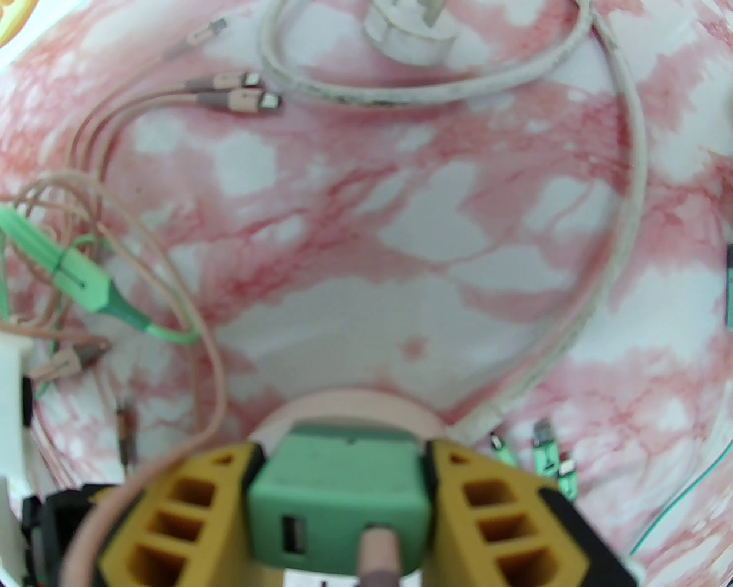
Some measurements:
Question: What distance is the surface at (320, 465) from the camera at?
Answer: Approximately 8.0 cm.

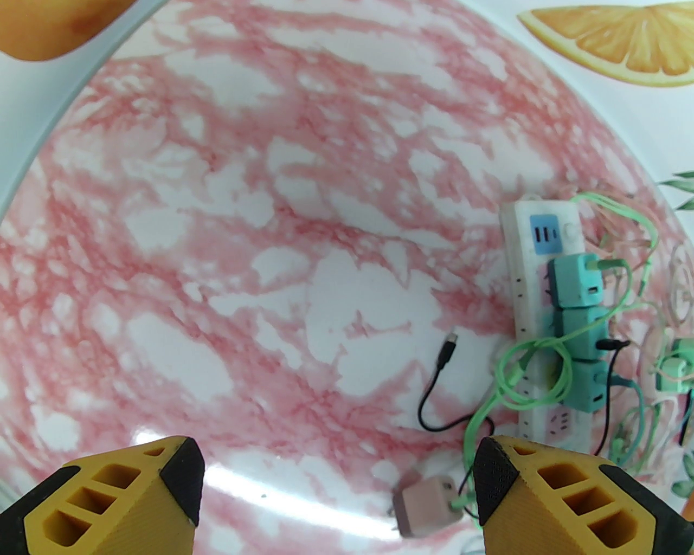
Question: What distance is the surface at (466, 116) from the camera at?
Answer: Approximately 30.5 cm.

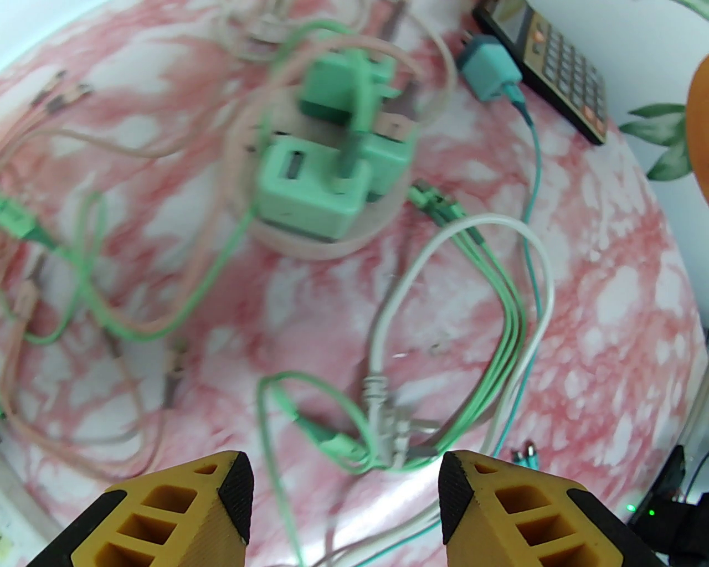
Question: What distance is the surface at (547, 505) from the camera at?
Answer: Approximately 5.8 cm.

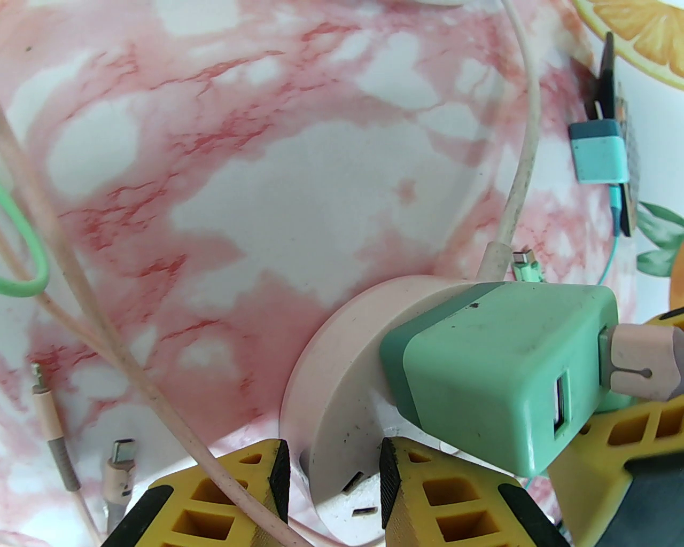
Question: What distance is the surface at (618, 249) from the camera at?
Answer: Approximately 27.1 cm.

